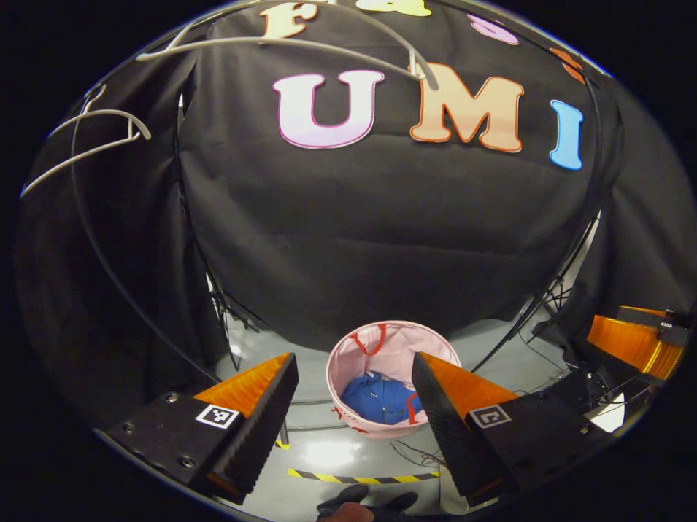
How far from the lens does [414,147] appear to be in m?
0.53

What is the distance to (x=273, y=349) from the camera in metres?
1.04

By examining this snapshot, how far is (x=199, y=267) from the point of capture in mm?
772

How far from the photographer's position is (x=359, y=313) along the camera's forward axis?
84.9cm

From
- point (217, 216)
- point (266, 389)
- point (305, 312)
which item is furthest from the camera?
point (305, 312)

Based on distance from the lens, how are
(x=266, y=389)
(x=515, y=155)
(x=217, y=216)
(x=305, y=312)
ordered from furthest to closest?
(x=305, y=312) > (x=217, y=216) > (x=515, y=155) > (x=266, y=389)

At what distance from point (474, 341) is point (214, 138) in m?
1.48

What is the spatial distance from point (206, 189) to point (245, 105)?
0.33 metres

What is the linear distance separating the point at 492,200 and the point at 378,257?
40.2 cm

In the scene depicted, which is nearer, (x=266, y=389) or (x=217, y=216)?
(x=266, y=389)

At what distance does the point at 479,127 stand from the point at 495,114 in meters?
0.08

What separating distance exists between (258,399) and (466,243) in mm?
703

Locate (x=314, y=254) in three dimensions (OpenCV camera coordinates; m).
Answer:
(-0.108, -0.025, 0.727)

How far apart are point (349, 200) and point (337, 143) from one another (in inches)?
7.40

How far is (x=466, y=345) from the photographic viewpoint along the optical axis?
1.00 metres

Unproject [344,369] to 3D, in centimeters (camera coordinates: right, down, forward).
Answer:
(-1.6, 37.3, 64.0)

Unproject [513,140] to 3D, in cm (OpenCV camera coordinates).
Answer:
(45.2, -38.9, 44.4)

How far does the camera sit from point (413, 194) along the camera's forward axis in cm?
59.6

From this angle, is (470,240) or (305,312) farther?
(305,312)

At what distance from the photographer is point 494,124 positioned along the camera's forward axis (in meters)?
0.43

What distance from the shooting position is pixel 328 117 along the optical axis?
52.1 cm

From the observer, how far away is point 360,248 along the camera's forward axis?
0.70 metres

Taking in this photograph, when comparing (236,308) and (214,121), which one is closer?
(214,121)
